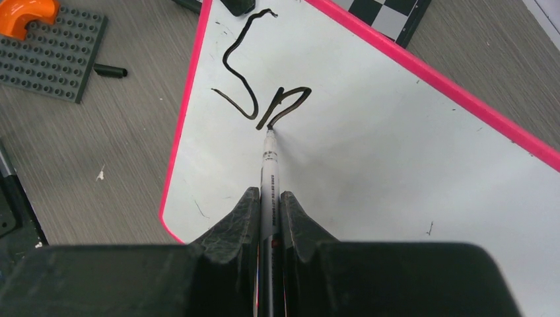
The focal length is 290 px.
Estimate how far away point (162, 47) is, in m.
0.389
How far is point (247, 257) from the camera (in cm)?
7.8
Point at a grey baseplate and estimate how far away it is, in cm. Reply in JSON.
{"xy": [45, 62], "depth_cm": 37.9}
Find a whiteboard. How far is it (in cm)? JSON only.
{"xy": [403, 156], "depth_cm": 14.8}
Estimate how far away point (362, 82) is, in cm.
13.9
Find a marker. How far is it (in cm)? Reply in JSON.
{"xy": [271, 280], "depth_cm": 9.9}
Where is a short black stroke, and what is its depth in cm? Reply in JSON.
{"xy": [280, 96], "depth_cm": 16.5}
